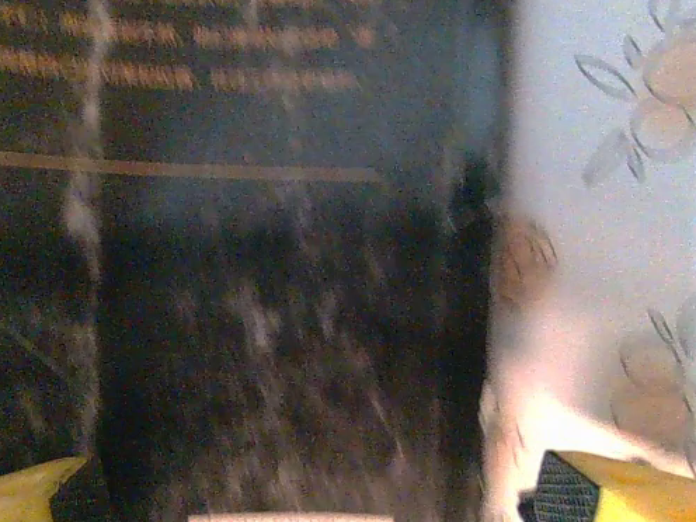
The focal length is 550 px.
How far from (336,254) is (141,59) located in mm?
53

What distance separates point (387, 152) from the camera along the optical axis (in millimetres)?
109

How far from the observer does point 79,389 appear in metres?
0.10

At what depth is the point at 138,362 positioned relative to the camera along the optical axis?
4.06 inches

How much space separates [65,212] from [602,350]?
4.13 inches

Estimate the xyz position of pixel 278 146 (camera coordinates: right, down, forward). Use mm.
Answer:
(-14, -22, 107)

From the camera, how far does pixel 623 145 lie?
0.10m

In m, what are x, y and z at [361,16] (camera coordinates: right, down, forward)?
(0.002, -0.048, 0.107)

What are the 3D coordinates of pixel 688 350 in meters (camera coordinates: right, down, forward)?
(0.060, 0.016, 0.099)

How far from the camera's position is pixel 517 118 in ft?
0.34

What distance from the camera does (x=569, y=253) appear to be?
104 mm

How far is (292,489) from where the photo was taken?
10.7 cm

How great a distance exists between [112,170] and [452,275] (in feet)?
0.23

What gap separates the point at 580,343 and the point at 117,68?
0.10 metres

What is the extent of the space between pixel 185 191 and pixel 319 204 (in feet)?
0.09

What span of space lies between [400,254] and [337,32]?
4.5 centimetres

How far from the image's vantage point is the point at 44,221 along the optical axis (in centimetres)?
10.2

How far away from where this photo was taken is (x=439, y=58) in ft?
0.35
